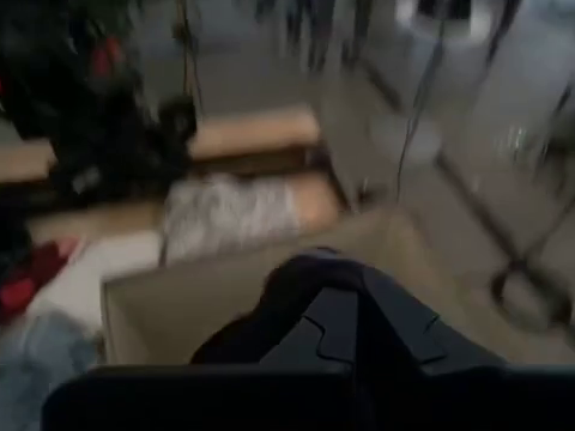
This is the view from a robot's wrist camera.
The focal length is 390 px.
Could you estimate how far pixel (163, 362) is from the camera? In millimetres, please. 393
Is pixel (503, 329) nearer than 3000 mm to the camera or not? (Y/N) Y
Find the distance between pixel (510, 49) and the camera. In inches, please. 101.0
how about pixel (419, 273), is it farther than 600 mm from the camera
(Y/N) N
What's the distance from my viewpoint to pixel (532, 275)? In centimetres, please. 141.5
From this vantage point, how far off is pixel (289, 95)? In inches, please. 84.7
